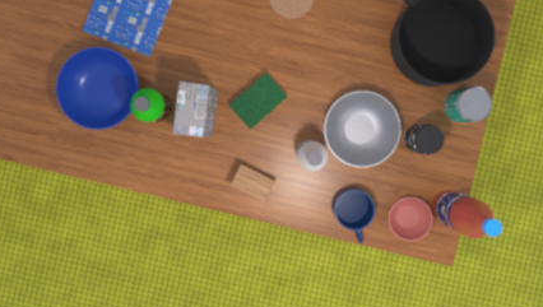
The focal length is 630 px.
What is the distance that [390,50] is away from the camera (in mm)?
1384

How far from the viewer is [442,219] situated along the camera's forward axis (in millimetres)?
1316

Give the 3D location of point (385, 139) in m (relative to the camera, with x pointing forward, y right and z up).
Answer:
(1.377, 0.252, 0.031)

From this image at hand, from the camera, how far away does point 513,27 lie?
1971mm

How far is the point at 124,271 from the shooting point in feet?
6.66

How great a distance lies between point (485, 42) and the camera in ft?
4.33

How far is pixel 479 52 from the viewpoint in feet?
4.41

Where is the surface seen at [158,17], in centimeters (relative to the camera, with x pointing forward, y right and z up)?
(138.6, -24.9, 30.3)

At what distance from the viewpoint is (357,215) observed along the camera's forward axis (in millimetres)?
1401

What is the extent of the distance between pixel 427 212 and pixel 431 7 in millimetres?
454

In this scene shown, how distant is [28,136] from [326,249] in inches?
39.27

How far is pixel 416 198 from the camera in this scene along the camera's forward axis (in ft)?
4.46

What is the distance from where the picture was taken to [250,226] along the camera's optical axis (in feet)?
6.61

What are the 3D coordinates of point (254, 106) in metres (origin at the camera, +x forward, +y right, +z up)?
(1.363, -0.036, 0.103)
